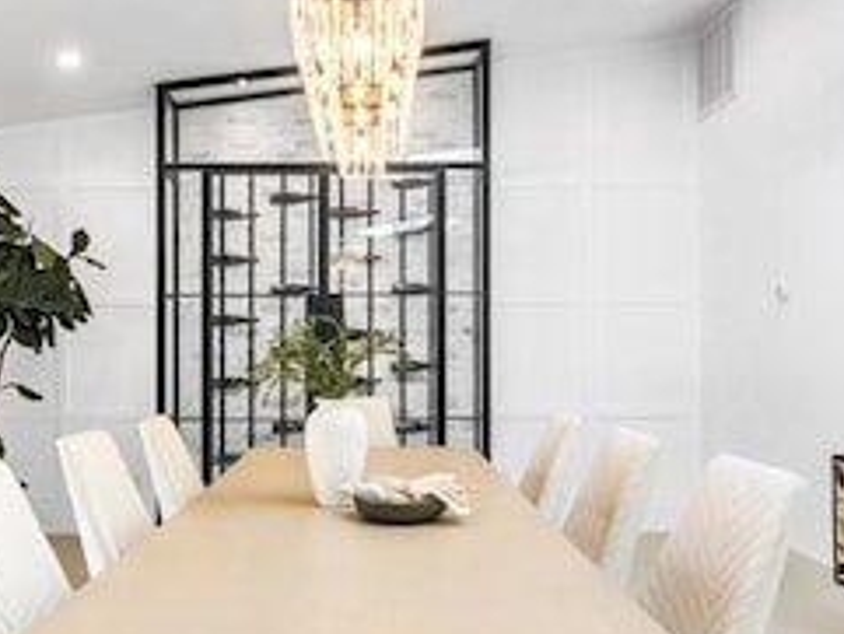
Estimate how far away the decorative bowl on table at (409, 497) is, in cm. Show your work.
Endpoints: (349, 505), (465, 497)
True size ≈ 27.7 cm
Size in the image = sqrt((465 - 349)^2 + (505 - 497)^2) = 116 px
Focal length ≈ 1030 px
Depth = focal length * true size / size in the image = 1030 * 27.7 / 116 = 246.0 cm
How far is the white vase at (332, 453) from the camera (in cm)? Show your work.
Endpoints: (336, 401), (336, 508)
True size ≈ 28.8 cm
Size in the image = 508 - 401 = 107 px
Depth = focal length * true size / size in the image = 1030 * 28.8 / 107 = 277.2 cm
